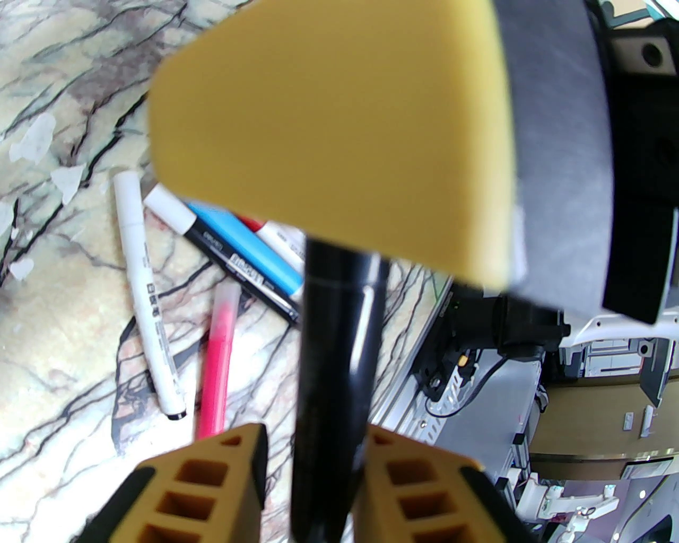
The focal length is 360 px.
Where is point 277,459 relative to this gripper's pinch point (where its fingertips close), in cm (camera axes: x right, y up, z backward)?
(-1.8, -10.0, -13.7)

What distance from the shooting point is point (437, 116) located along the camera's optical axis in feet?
0.081

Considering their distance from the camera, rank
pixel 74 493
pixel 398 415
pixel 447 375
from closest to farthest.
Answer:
pixel 74 493, pixel 398 415, pixel 447 375

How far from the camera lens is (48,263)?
0.150m

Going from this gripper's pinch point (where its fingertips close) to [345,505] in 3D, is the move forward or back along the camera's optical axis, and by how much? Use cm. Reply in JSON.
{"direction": "back", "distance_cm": 2.5}

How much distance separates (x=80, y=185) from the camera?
16.5 centimetres

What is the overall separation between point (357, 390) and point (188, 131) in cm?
5.1

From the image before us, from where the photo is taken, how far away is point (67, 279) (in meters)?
0.156

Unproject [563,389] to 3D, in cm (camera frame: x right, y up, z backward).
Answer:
(238.6, -120.7, -244.9)

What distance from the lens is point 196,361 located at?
202 millimetres

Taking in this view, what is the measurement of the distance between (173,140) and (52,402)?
18.5cm

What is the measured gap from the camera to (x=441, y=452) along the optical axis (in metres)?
0.067

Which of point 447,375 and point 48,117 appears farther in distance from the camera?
point 447,375

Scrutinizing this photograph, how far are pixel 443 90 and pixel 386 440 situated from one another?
7.7cm

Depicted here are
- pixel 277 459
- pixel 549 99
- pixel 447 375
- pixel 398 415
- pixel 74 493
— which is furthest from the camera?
pixel 447 375

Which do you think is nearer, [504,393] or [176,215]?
[176,215]

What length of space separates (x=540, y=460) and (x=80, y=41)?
11.660 ft

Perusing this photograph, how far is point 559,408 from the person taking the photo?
2355mm

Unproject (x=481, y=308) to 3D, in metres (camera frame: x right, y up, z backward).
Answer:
(0.195, -0.054, -0.363)

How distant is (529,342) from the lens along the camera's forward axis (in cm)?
29.8

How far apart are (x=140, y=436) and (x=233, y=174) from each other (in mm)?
199

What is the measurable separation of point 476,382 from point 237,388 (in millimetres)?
386

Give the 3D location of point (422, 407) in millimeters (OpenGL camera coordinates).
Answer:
(126, -162, -352)

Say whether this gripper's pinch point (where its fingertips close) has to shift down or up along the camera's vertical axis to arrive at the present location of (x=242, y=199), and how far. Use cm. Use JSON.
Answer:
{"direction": "up", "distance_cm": 5.2}

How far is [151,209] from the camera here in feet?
0.619

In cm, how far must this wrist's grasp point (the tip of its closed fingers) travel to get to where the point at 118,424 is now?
13.5

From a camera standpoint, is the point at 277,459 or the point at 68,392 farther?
the point at 277,459
